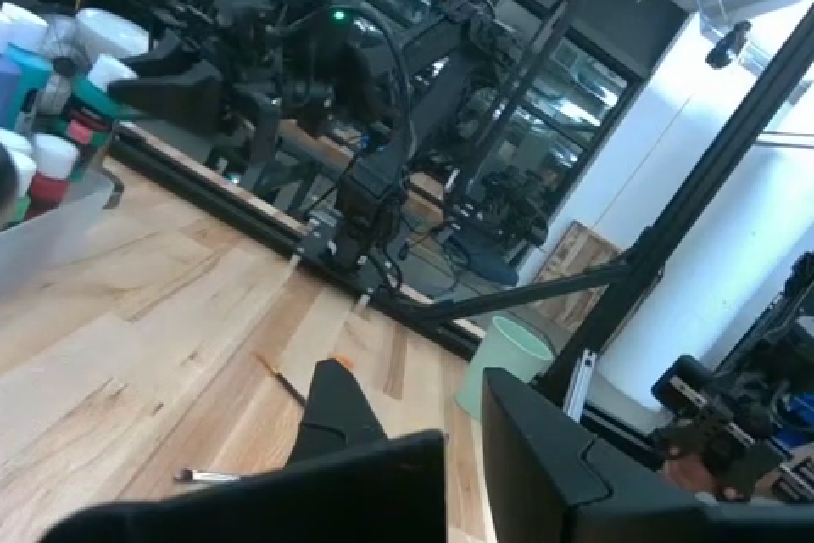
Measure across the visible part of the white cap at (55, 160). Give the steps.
Real span ≈ 3.0 cm
Edge pixels: (55, 136), (55, 179)
Span in pixels = 179 - 136 = 43 px
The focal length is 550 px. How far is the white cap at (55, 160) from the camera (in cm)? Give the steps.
Depth = focal length * real span / span in pixels = 550 * 3.0 / 43 = 38.4 cm
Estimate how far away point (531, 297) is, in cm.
77.4
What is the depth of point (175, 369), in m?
0.418
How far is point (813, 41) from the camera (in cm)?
67.7
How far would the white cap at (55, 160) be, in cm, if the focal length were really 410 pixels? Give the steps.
Depth = focal length * real span / span in pixels = 410 * 3.0 / 43 = 28.6 cm
